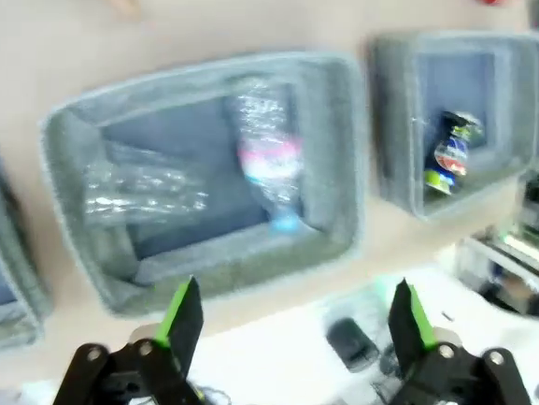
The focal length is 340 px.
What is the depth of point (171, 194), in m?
0.352
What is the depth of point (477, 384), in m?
0.082
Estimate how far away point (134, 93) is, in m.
0.299
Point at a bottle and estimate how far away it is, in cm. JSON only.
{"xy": [270, 156], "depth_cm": 32.3}
